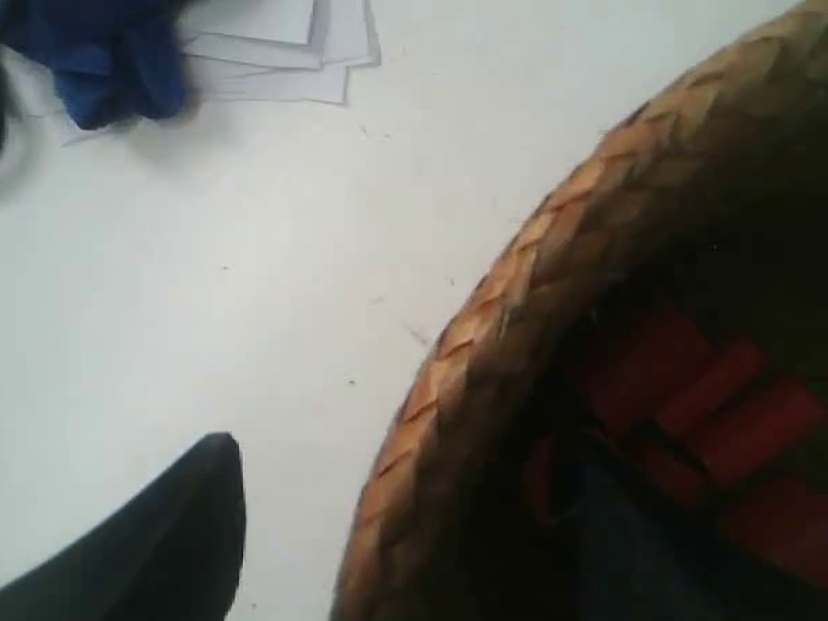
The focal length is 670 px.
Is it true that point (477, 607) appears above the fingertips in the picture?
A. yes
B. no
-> B
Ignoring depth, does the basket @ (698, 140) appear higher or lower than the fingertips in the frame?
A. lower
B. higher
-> B
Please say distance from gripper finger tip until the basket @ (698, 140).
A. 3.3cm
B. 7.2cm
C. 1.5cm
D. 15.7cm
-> B
